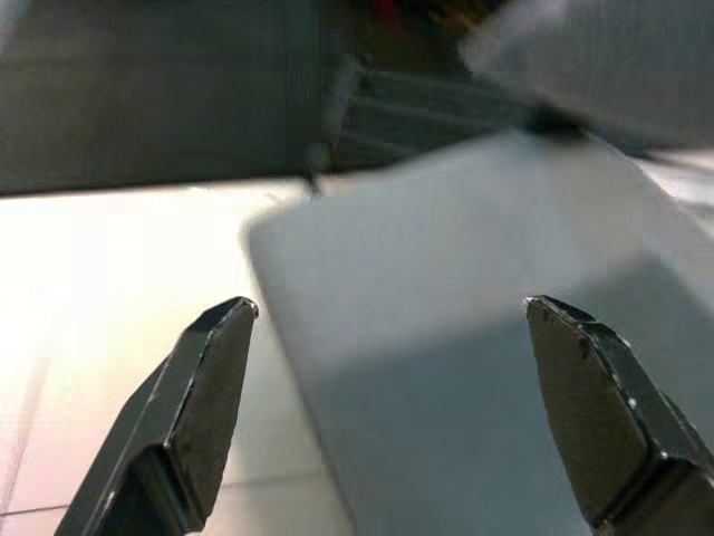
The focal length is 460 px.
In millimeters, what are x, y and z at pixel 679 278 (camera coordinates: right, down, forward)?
(277, 15, 390)

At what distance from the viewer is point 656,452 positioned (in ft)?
0.222

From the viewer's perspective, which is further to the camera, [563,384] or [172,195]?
[172,195]

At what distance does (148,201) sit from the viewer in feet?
2.963

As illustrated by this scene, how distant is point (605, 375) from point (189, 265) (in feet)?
2.784

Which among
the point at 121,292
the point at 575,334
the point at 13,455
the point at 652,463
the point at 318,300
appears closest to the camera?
the point at 652,463

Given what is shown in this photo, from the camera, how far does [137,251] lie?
2.782 ft

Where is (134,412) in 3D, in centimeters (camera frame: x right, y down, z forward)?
(-3.6, 2.4, 7.2)

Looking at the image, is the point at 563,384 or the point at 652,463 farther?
the point at 563,384

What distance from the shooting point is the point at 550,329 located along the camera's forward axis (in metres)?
0.099

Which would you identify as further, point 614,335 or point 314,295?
point 314,295

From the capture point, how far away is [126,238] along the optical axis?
0.859 m

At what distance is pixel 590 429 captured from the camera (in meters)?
0.083

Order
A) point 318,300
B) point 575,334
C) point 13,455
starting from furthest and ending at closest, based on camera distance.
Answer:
1. point 13,455
2. point 318,300
3. point 575,334

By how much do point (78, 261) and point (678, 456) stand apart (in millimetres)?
954

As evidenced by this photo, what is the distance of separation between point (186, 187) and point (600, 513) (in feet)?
3.149

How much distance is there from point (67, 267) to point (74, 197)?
0.157 metres

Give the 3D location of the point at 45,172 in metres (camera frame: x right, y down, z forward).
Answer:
(-0.634, -0.179, 0.899)

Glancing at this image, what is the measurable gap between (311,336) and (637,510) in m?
0.369

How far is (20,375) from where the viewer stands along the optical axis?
2.364 feet

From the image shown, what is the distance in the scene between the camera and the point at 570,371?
0.090 metres

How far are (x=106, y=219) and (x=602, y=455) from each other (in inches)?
38.06

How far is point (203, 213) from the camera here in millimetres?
897
